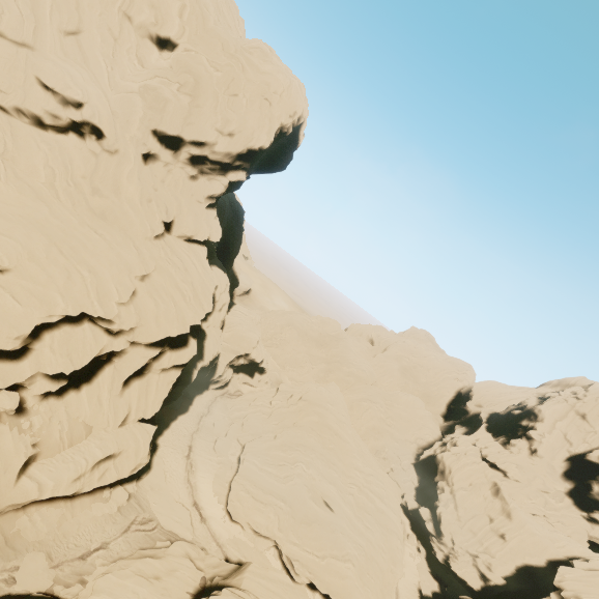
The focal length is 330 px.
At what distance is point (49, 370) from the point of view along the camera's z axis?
902 inches

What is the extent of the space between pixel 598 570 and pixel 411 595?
78.4ft

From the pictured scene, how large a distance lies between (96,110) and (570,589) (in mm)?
67851

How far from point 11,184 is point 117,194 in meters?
7.06

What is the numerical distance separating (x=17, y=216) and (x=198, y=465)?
31532 millimetres

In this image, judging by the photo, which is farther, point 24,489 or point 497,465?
point 497,465

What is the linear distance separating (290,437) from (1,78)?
44913mm

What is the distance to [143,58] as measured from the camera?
30857mm

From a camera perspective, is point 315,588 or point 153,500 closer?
point 153,500

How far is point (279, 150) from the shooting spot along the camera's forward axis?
137ft

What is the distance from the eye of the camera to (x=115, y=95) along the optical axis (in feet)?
93.6

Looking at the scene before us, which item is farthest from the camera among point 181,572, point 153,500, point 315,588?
point 315,588

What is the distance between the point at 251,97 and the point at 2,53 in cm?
1927

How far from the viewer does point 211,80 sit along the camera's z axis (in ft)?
100

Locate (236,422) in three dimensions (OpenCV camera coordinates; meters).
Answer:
(-9.48, 18.41, 50.25)

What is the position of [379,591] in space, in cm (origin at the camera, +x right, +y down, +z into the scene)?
(900, 3280, 3818)

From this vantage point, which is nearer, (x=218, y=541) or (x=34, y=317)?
(x=34, y=317)

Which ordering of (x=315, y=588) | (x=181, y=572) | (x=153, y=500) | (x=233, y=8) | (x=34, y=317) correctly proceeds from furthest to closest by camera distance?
(x=233, y=8)
(x=315, y=588)
(x=153, y=500)
(x=181, y=572)
(x=34, y=317)

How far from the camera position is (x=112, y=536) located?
88.2 ft

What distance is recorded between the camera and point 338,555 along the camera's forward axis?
36.6 meters

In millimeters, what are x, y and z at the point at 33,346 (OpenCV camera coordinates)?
(-17933, 3151, 22292)

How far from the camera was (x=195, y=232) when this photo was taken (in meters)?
33.9

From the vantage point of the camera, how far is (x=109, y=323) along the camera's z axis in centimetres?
2535
